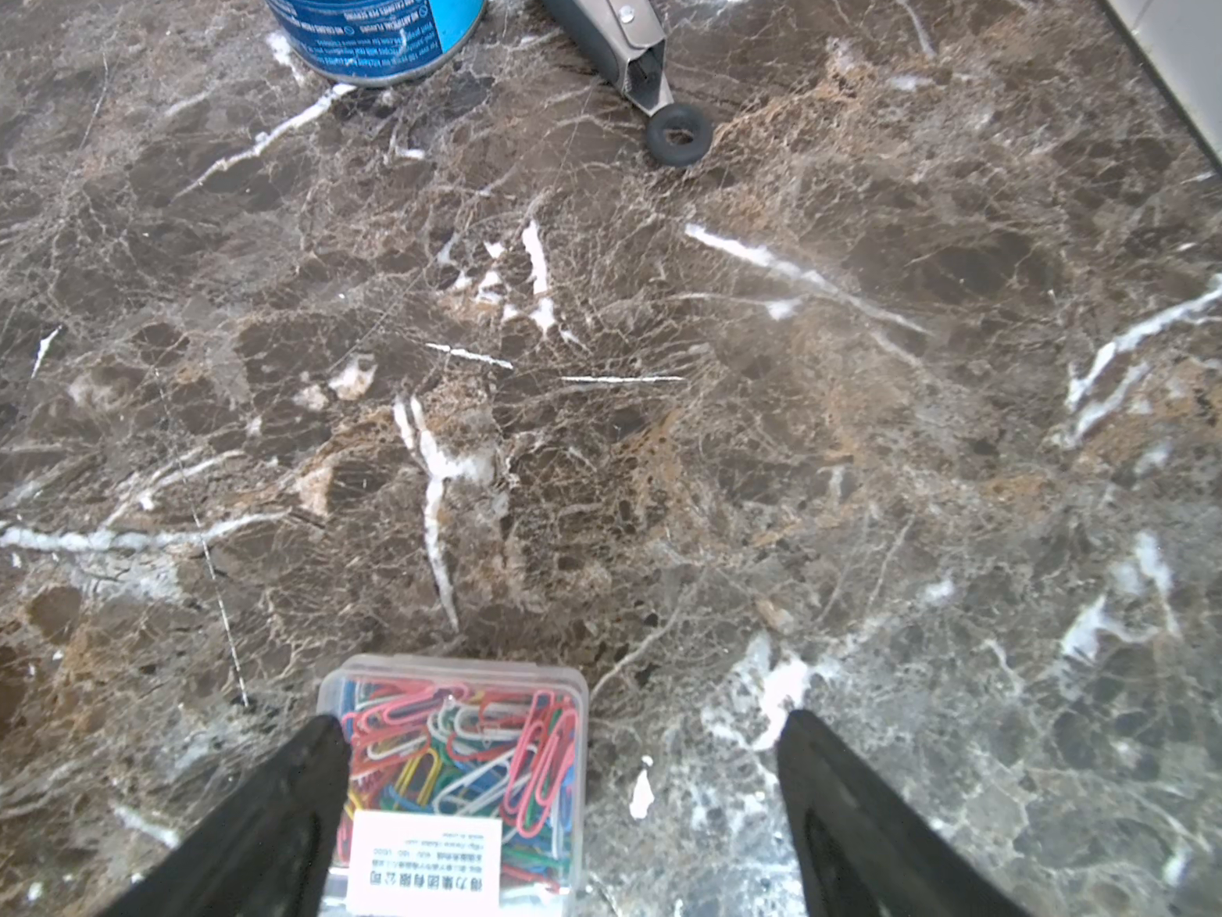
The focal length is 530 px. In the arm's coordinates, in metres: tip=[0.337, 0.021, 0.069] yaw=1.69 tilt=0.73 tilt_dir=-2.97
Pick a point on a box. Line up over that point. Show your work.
Box: at (459, 836)
Going straight down, the gripper lands at: (574, 703)
Error right in the image ≈ -0.027 m
Error up in the image ≈ -0.027 m
Image right, in the arm's axes = (cos(yaw), sin(yaw)) = (cos(1.69), sin(1.69)) = (-0.119, 0.993)
Image up, in the arm's axes = (-sin(yaw), cos(yaw)) = (-0.993, -0.119)
Move = error right × image right + error up × image up = -0.027 × (-0.119, 0.993) + (-0.027) × (-0.993, -0.119) = (0.030, -0.024) m
Target = tip + move = (0.337, 0.021) + (0.030, -0.024) = (0.367, -0.003) m
Length of the move = √(0.030² + (-0.024)²) = 0.038 m
Lined up to begin with (within 0.02 m)? 0.038 ≥ 0.02, so no
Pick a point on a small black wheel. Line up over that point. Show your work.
Small black wheel: at (677, 133)
Going straight down, the gripper lands at: (574, 703)
Error right in the image ≈ 0.036 m
Error up in the image ≈ 0.174 m
Image right, in the arm's axes = (cos(yaw), sin(yaw)) = (cos(1.69), sin(1.69)) = (-0.119, 0.993)
Image up, in the arm's axes = (-sin(yaw), cos(yaw)) = (-0.993, -0.119)
Move = error right × image right + error up × image up = 0.036 × (-0.119, 0.993) + 0.174 × (-0.993, -0.119) = (-0.177, 0.015) m
Target = tip + move = (0.337, 0.021) + (-0.177, 0.015) = (0.160, 0.036) m
Length of the move = √((-0.177)² + 0.015²) = 0.178 m
Lined up to begin with (within 0.02 m)? 0.178 ≥ 0.02, so no
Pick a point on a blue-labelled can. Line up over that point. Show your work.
Blue-labelled can: at (375, 32)
Going straight down, the gripper lands at: (574, 703)
Error right in the image ≈ -0.070 m
Error up in the image ≈ 0.200 m
Image right, in the arm's axes = (cos(yaw), sin(yaw)) = (cos(1.69), sin(1.69)) = (-0.119, 0.993)
Image up, in the arm's axes = (-sin(yaw), cos(yaw)) = (-0.993, -0.119)
Move = error right × image right + error up × image up = -0.070 × (-0.119, 0.993) + 0.200 × (-0.993, -0.119) = (-0.190, -0.093) m
Target = tip + move = (0.337, 0.021) + (-0.190, -0.093) = (0.147, -0.072) m
Length of the move = √((-0.190)² + (-0.093)²) = 0.212 m
Lined up to begin with (within 0.02 m)? 0.212 ≥ 0.02, so no
